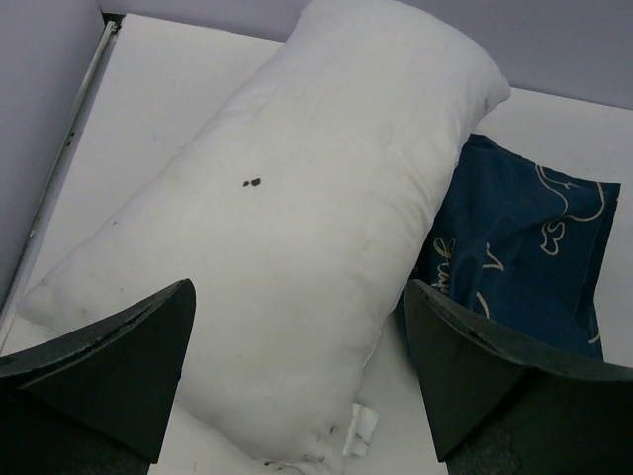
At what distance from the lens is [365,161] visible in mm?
379

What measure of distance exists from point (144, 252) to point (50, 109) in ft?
1.168

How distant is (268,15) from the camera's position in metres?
0.643

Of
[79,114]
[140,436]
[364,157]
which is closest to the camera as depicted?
[140,436]

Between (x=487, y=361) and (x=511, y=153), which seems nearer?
(x=487, y=361)

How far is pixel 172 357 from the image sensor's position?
126 millimetres

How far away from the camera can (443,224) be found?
1.505ft

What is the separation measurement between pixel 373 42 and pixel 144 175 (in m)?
0.347

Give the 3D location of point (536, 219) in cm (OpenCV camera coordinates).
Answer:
(29.4, -3.0, 51.1)

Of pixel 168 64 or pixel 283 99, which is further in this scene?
pixel 168 64

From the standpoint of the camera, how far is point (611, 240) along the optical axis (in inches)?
24.89

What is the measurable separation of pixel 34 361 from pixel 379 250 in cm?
31.2

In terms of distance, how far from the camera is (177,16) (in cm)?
65.4

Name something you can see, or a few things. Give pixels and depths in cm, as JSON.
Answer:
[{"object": "pillow", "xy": [297, 198], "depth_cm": 35.6}, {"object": "pillowcase", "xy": [524, 247], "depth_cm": 55.8}]

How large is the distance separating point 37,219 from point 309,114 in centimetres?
39.2

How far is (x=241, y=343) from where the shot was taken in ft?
1.050

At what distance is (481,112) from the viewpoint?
51.5 cm

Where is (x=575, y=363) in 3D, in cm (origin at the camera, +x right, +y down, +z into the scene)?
(4.9, 2.3, 7.2)
